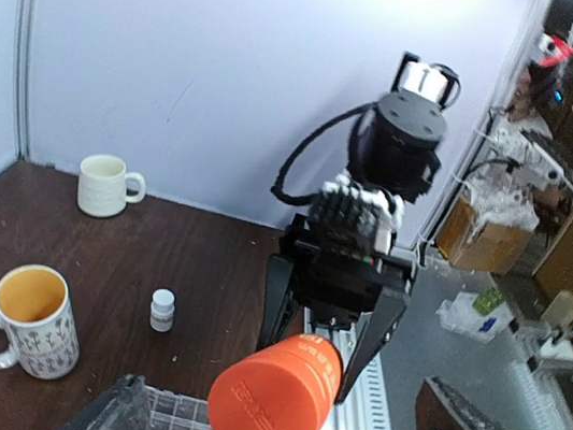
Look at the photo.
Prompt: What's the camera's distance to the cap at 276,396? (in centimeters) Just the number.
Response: 13.9

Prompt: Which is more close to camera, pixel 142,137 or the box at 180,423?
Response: box at 180,423

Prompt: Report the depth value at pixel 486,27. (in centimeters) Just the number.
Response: 58.1

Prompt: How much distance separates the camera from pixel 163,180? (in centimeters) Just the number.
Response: 79.4

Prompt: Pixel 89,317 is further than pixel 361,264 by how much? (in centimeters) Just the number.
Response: 21.3

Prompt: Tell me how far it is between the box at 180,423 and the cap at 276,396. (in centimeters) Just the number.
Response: 31.4

